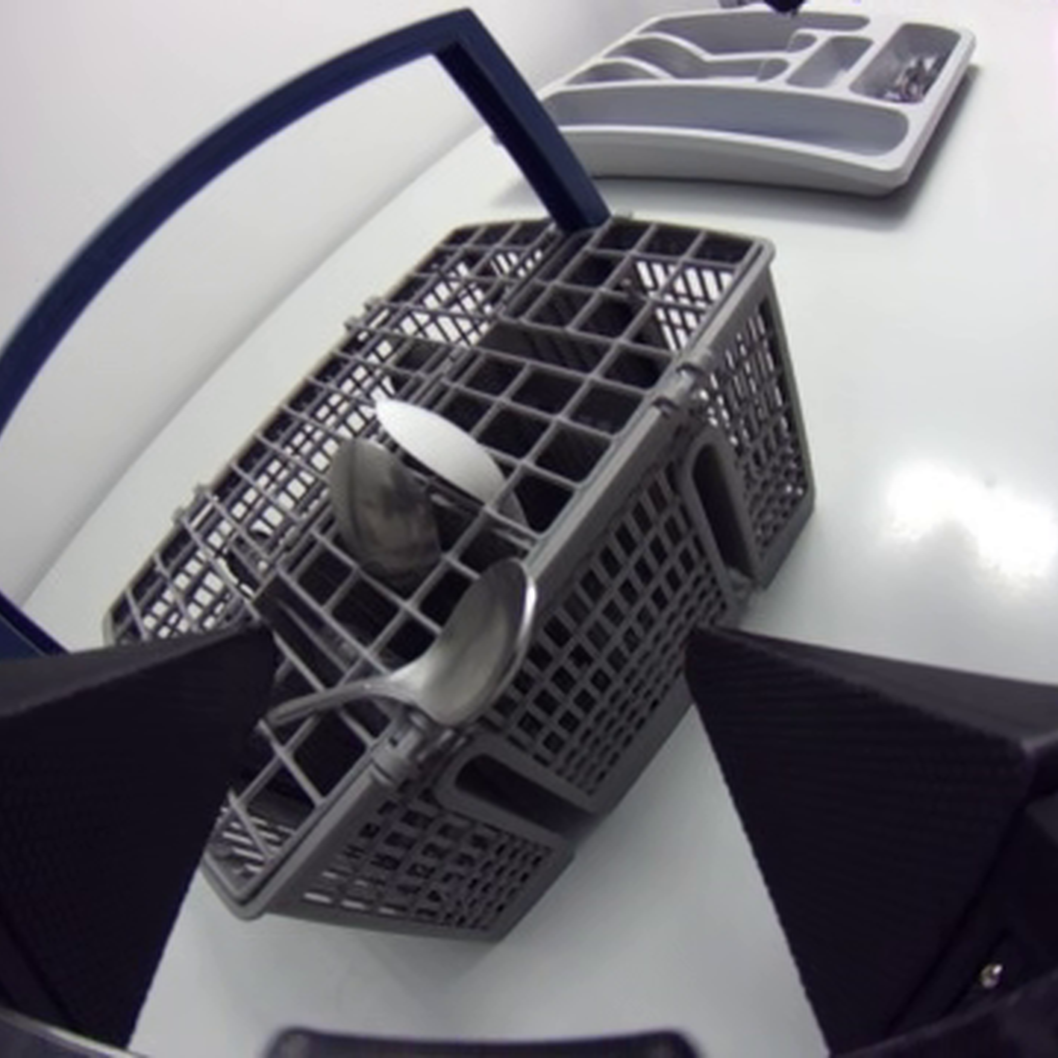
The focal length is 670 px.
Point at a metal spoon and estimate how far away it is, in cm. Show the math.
Location: (380, 501)
Edges: (366, 443), (400, 579)
Apparent size = √((400 - 366)² + (579 - 443)²) = 140 px
Physical size ≈ 3.2 cm
Distance from the camera = focal length · physical size / apparent size = 670 · 3.2 / 140 = 15.3 cm
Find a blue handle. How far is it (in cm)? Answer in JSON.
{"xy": [454, 39], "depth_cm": 15.5}
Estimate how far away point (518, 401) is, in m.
0.179
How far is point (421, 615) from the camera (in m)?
0.144
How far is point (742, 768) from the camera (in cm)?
9.3
